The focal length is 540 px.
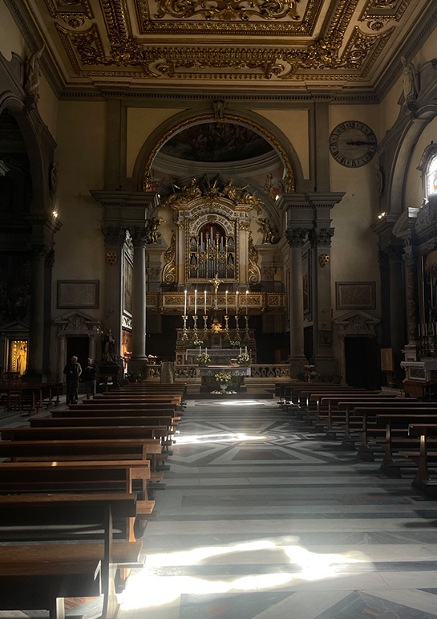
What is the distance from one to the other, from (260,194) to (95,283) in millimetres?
13619

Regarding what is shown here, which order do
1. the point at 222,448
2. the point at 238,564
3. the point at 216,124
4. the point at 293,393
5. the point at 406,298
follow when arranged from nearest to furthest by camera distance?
the point at 238,564, the point at 222,448, the point at 293,393, the point at 406,298, the point at 216,124

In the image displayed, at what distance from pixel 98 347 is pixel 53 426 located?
44.7ft

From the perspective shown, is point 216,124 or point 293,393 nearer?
point 293,393

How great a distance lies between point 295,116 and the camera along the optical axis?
20494 mm

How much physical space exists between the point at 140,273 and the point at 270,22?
9526 millimetres

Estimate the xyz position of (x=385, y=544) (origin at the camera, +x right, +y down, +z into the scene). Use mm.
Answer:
(1239, 1746, 3967)

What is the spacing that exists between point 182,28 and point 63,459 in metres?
16.5

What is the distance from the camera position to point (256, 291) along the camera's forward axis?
2927 cm

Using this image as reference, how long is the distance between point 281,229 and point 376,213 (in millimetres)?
9558

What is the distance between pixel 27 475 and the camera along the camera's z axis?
3153 mm

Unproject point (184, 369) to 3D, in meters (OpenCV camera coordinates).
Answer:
(-1.32, 2.31, 20.61)

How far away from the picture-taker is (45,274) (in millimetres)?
19242

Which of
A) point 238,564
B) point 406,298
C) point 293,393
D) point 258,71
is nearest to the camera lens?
point 238,564

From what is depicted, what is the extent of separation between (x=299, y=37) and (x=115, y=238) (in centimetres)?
918

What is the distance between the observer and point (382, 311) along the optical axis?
19502mm

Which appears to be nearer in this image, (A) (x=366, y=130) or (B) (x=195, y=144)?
(A) (x=366, y=130)

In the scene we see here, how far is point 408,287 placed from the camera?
15.9 metres

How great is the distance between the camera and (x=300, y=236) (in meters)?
20.0

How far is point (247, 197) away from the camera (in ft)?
97.3

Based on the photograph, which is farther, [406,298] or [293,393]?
[406,298]

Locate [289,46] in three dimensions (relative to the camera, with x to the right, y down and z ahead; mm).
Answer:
(2381, -8744, 18081)

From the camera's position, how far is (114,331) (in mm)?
19197
